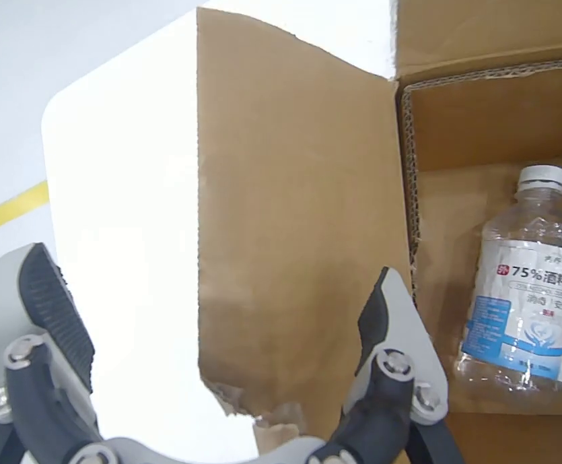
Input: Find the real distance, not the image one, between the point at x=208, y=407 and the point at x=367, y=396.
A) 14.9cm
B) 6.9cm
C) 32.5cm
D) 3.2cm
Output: C
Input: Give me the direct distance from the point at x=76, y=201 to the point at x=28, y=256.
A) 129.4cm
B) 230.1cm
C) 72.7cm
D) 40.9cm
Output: D
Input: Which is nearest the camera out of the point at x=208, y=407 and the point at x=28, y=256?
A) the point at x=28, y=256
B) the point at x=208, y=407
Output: A
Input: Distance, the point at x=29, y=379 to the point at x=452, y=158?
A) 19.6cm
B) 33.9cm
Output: B
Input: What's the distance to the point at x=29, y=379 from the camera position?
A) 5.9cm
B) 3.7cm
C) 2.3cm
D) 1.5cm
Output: A
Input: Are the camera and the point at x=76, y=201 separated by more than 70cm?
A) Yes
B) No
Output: B
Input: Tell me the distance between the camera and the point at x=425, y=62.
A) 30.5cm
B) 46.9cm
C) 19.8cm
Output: C
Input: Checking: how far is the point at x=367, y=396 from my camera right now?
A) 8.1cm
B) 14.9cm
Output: A
